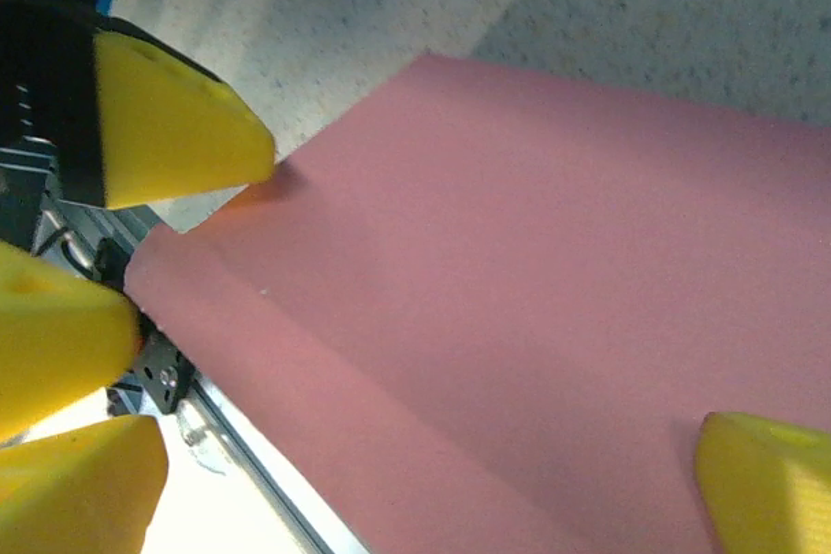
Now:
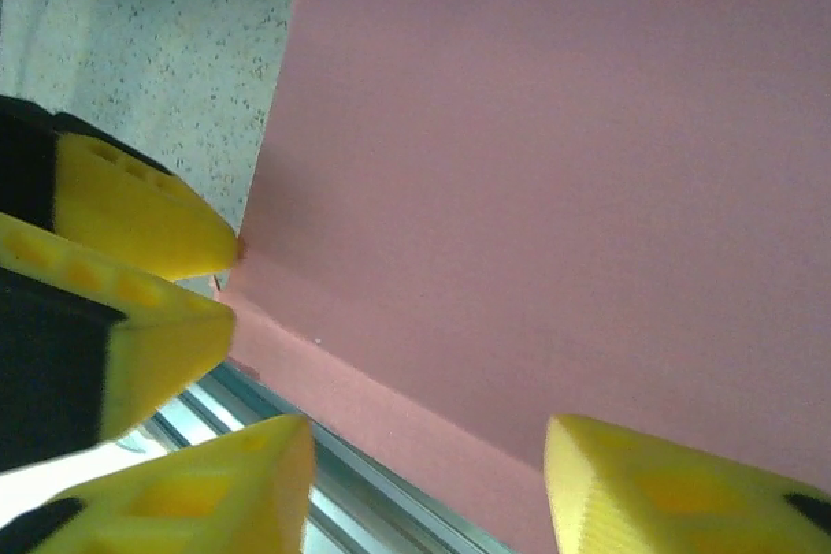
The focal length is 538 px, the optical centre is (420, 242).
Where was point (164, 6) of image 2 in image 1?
[308, 83]
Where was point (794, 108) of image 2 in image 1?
out of view
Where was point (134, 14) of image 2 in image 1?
[277, 84]
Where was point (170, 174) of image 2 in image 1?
moved
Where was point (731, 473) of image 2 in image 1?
on the gripper
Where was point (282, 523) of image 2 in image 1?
on the gripper
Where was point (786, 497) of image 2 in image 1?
on the gripper
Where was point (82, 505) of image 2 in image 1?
on the gripper
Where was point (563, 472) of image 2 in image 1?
on the gripper
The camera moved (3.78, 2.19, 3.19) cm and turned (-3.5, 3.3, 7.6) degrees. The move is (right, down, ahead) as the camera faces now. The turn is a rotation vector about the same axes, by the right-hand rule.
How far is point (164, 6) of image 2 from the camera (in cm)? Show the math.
Same point in image 1: (308, 83)
Lens distortion: small
Without the rotation = (308, 83) rotated by (3.5, -3.3, -7.6) degrees = (250, 63)
Disparity in x = 250 − 164 = 86 px
Pixels from centre = 250 − 420 = -170 px
Depth = (focal length × move right − pixels from centre × move ahead) / disparity = (538 × 3.78 − (-170) × 3.19) / 86 = (2033.64 − (-542.3)) / 86 = 2575.94 / 86 = 30.0 cm
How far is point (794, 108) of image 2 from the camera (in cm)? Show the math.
Same point in image 1: out of view, so can't triangulate
Depth by eye ≈ 12.8 cm
